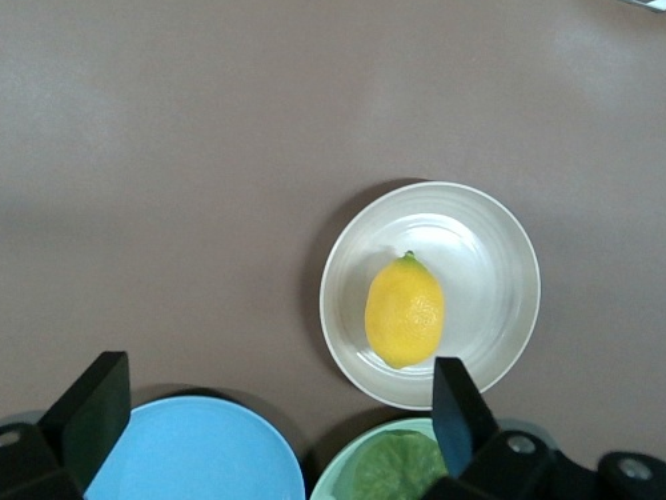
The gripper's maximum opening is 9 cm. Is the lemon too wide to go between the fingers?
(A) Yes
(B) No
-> B
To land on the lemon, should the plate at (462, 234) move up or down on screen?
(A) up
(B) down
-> B
